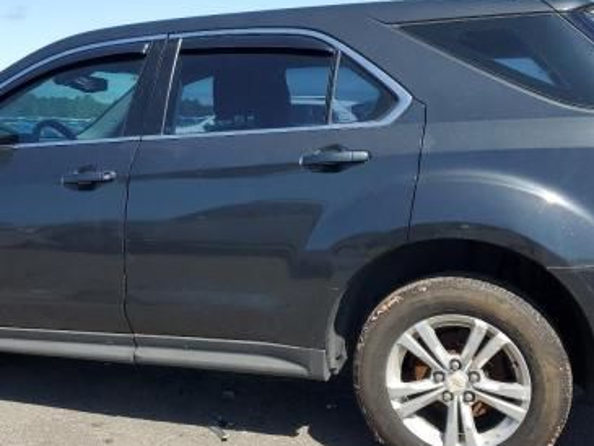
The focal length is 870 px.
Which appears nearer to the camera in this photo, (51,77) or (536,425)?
(536,425)

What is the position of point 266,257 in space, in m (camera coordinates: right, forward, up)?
(-0.13, 3.48, -0.14)

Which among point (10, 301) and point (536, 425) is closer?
point (536, 425)

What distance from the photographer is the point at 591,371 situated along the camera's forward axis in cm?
333

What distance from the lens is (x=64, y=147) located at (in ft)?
12.7

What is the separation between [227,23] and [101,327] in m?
1.45

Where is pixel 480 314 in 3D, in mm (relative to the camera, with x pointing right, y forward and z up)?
(687, 3299, -346)

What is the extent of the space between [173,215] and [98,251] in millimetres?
396

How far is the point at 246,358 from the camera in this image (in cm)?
359

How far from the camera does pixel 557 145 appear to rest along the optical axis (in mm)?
3205

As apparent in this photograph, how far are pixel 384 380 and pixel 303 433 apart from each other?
642 mm

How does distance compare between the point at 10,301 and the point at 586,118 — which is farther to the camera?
the point at 10,301

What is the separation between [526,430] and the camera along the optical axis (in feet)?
10.8

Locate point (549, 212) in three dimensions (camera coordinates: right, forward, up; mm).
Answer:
(895, 3164, 36)

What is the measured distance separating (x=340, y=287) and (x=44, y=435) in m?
1.53

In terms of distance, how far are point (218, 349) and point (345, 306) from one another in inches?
22.4

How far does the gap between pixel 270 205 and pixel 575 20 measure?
1.34 metres

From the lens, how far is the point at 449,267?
11.6ft

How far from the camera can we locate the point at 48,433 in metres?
3.81

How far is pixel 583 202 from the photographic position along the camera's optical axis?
3.15m

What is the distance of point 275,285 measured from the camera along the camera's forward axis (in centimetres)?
349
